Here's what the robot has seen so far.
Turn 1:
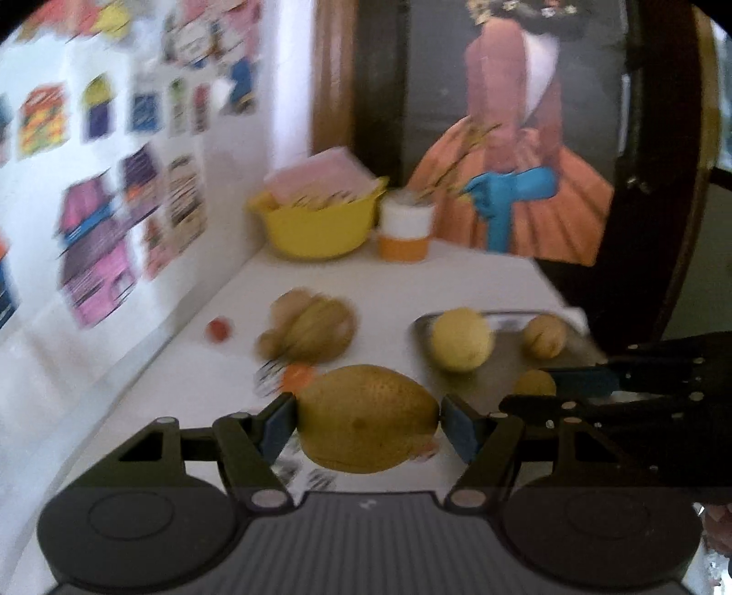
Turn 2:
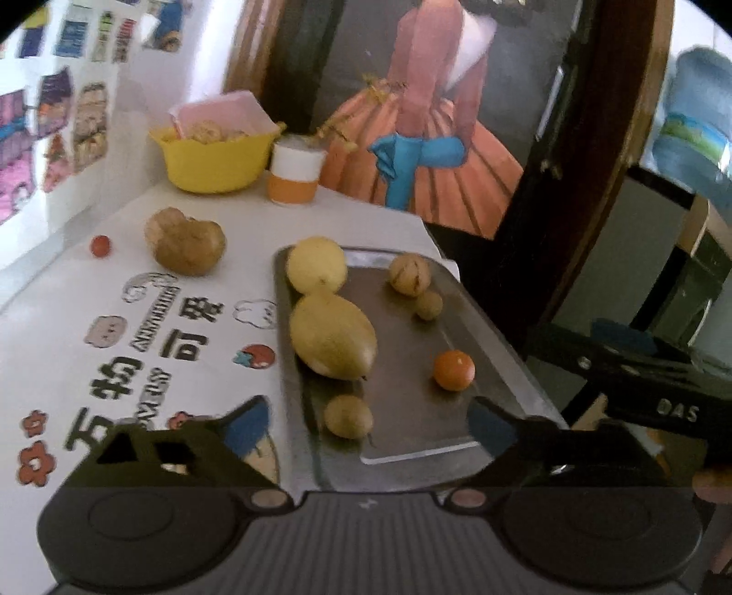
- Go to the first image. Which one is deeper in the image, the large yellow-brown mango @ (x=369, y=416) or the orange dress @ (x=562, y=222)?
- The orange dress, it's more distant.
